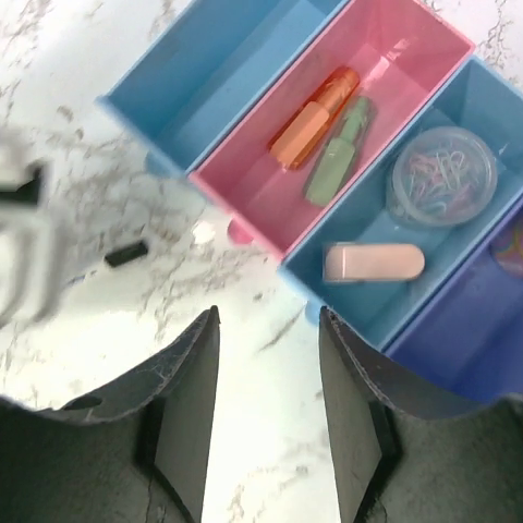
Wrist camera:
In reach or out of reach: with a 16 cm straight-line reach from the fingertips, is the pink bin near (403, 51) within reach? Reply YES or NO.
Answer: NO
Express, in the camera's frame, the shift needed to bring the pink bin near (403, 51) to the location of the light blue bin near (476, 100): left/right, up/down, forward/back. Use cm. Round it.
Answer: right by 4 cm, down by 4 cm, back by 2 cm
